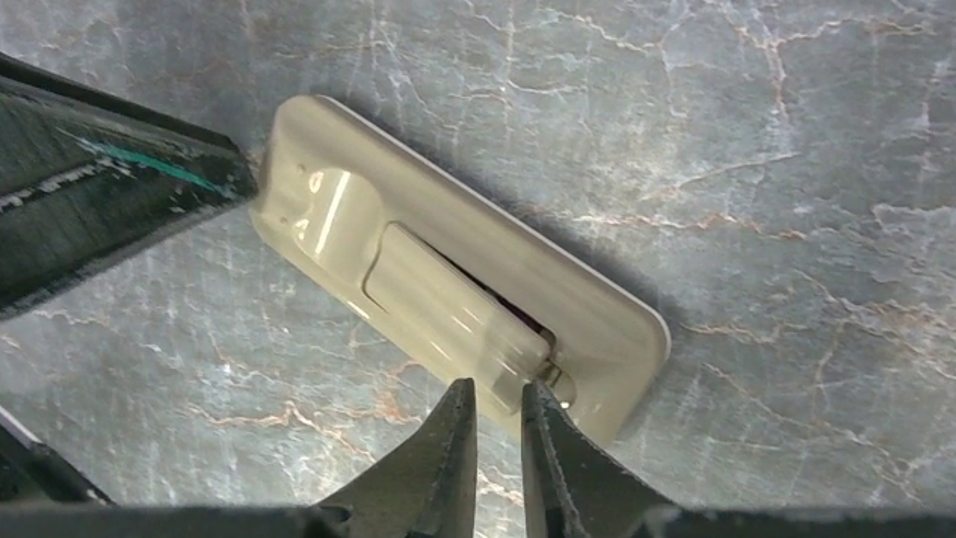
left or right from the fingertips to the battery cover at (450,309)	left
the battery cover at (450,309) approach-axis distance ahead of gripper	2.5 centimetres
